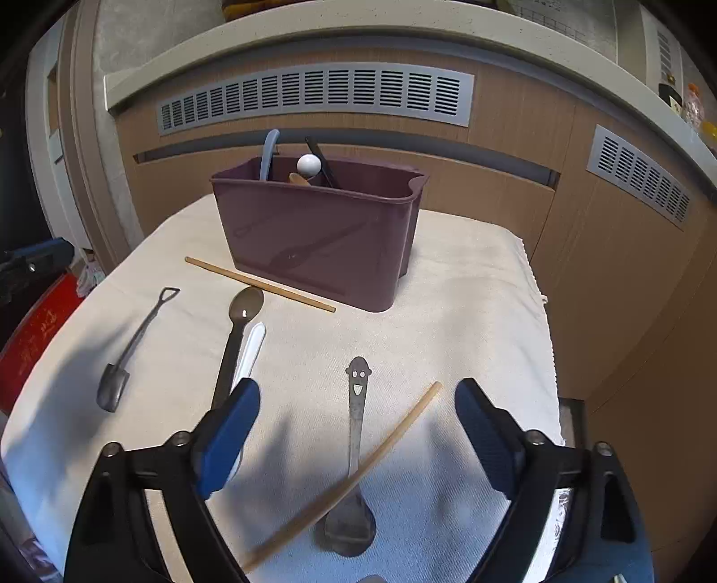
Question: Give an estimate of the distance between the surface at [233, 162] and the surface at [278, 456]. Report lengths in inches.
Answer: About 18.7 inches.

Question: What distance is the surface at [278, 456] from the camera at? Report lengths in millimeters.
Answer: Somewhere near 145 millimeters.

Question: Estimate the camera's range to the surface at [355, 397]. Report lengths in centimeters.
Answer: Somewhere near 17.9 centimeters.

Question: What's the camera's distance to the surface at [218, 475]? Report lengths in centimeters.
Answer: About 6.6 centimeters.

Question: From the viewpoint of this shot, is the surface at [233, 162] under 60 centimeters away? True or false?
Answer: True

